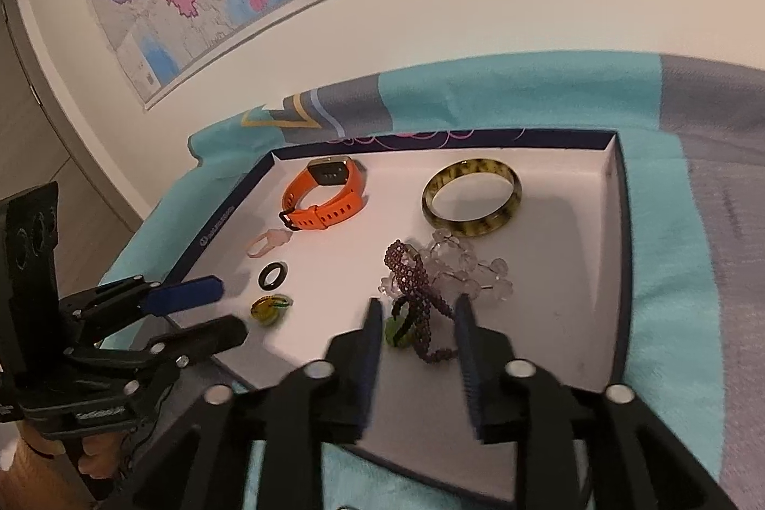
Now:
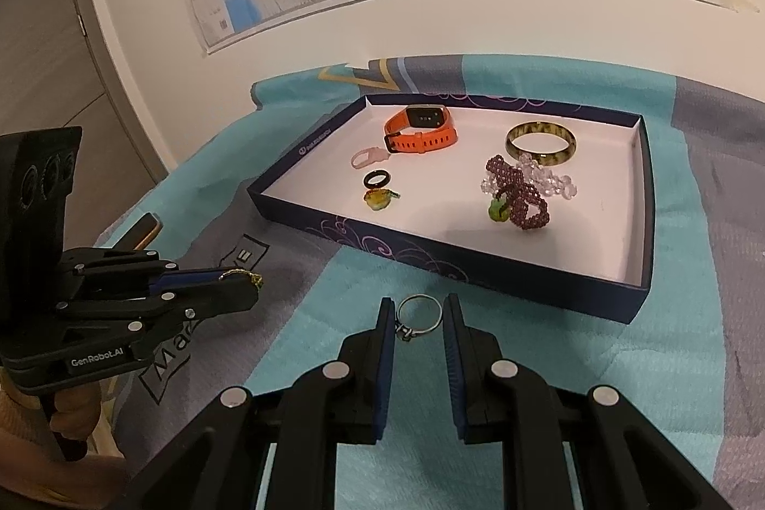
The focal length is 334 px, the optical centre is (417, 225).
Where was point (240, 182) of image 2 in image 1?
[165, 272]
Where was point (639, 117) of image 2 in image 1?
[612, 134]
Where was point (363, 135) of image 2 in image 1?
[270, 206]
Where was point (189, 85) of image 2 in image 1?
[140, 141]
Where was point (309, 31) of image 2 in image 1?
[223, 75]
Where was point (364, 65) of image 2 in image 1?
[279, 105]
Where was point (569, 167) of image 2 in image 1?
[512, 231]
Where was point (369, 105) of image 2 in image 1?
[278, 161]
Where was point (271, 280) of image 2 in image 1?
[184, 407]
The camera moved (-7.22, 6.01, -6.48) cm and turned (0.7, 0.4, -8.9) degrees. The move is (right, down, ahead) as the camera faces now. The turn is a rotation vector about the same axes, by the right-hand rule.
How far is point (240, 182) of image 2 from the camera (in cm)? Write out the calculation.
Match in image 1: (165, 272)
Lens distortion: too large to triangulate
Estimated depth ≈ 34.0 cm
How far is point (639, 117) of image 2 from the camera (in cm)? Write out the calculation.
Match in image 1: (612, 134)
Lens distortion: too large to triangulate
Estimated depth ≈ 22.7 cm
